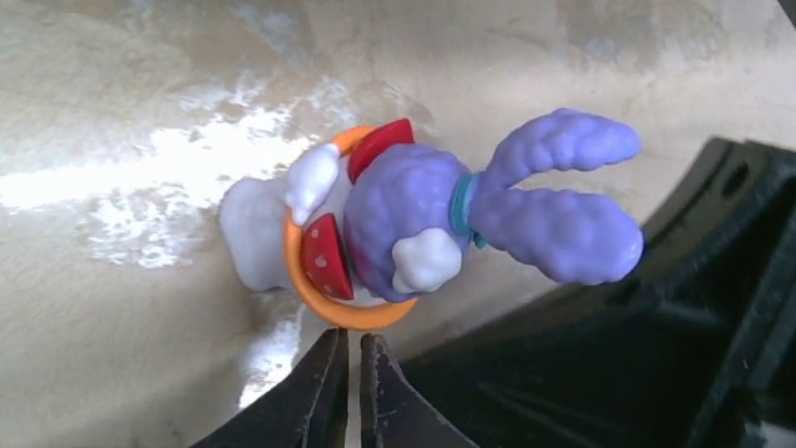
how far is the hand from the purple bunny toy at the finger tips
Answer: roughly 1.7 in
